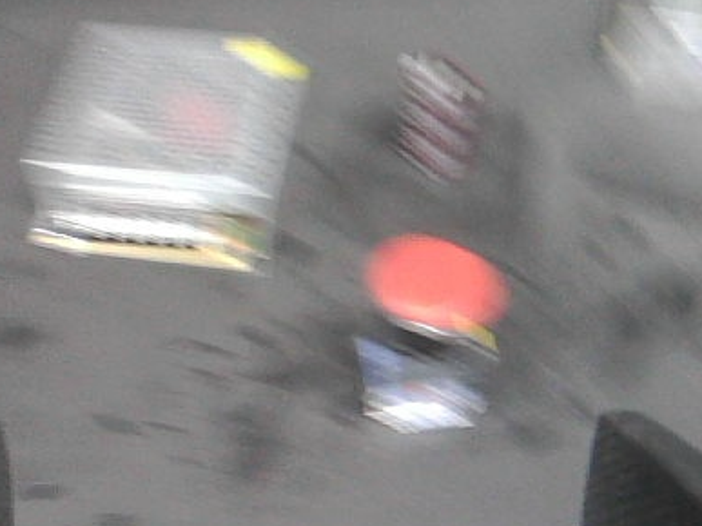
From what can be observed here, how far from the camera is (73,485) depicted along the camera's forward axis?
333 mm

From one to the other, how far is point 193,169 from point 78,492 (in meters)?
0.141

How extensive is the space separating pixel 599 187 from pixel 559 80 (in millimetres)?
80

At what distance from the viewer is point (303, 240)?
0.413m

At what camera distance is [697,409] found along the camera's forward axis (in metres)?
0.369

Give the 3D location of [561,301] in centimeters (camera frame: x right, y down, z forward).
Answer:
(9.1, 1.7, 39.9)

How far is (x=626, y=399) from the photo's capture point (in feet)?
1.213

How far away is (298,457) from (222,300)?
8.2 centimetres

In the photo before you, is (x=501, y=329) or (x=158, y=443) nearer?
(x=158, y=443)

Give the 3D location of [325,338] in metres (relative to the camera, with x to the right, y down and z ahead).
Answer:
(-0.011, 0.032, 0.380)

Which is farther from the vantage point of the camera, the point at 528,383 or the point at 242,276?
the point at 242,276

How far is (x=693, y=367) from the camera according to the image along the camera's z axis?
38.1 cm

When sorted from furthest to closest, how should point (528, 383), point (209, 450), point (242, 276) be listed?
point (242, 276) > point (528, 383) > point (209, 450)

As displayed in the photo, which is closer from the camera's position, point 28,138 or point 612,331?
point 612,331

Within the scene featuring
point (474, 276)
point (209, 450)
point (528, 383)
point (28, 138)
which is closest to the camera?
point (474, 276)

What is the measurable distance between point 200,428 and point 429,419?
0.090 m

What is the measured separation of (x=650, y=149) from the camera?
18.18 inches

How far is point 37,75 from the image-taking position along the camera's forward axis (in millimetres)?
474

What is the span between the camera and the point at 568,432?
1.178ft

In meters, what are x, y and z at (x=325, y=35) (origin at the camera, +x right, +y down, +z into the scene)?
(-0.015, -0.129, 0.509)

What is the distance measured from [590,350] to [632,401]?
27 millimetres

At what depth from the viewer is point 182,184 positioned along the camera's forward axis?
0.385m

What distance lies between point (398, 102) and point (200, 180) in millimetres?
138
